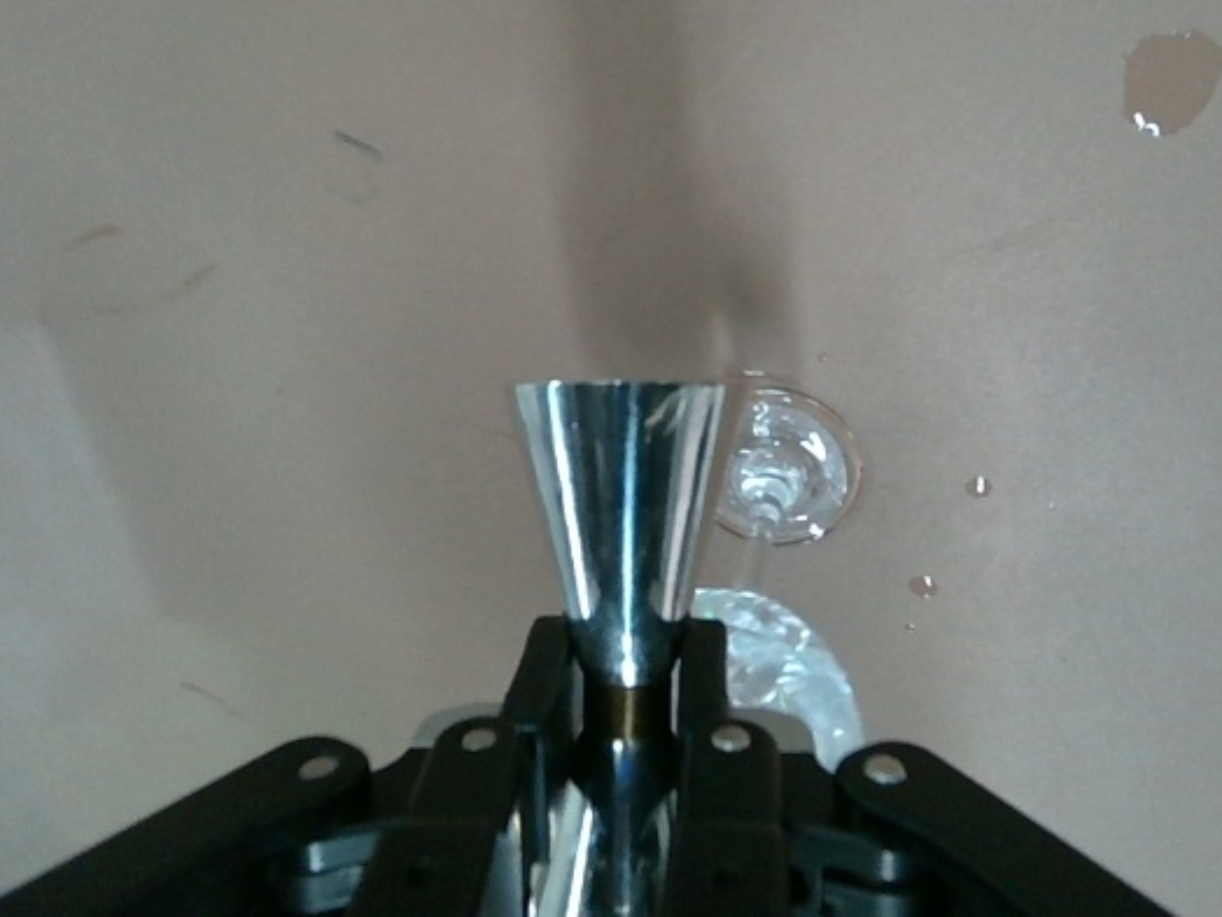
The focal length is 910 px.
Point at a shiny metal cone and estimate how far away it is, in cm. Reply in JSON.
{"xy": [621, 449], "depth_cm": 13.8}
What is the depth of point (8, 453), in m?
0.44
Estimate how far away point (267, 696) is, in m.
0.48
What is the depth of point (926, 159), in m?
0.29
